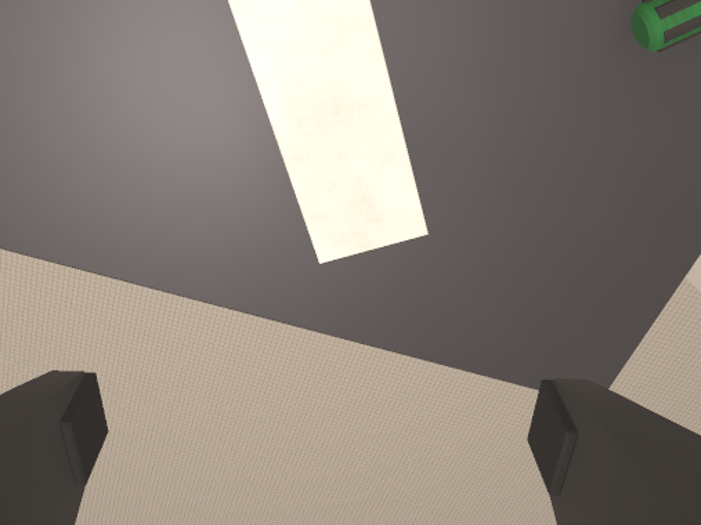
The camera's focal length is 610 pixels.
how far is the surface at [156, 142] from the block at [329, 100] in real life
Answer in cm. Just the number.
12.6

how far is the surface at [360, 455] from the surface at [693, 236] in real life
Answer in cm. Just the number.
130.8

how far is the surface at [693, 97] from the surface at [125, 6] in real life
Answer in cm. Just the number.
29.2

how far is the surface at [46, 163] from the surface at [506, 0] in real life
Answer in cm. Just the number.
25.7

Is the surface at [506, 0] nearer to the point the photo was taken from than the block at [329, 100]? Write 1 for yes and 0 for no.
0

